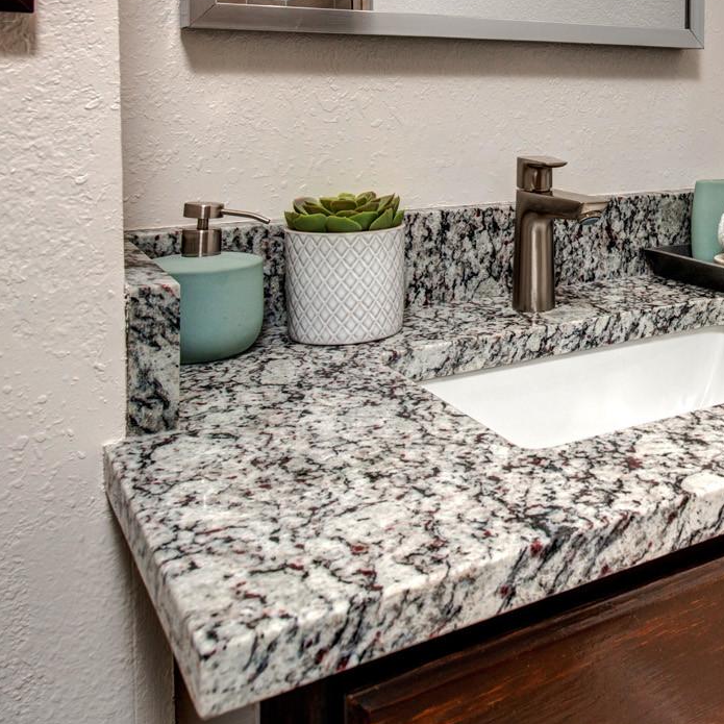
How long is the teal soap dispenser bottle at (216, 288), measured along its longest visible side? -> 13.4 cm
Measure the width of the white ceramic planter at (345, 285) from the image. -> 11.4 cm
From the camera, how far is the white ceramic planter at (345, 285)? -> 93.9 cm
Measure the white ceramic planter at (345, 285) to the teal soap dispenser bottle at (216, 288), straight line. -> 12.3 cm
